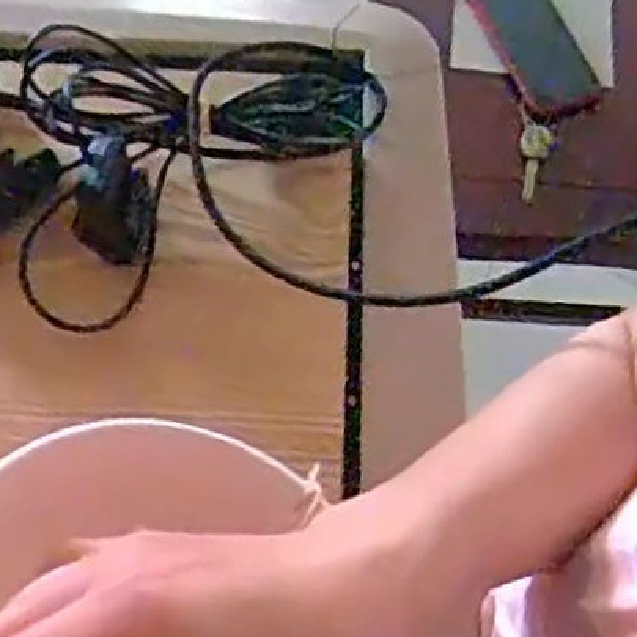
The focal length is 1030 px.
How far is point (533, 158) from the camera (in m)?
0.981
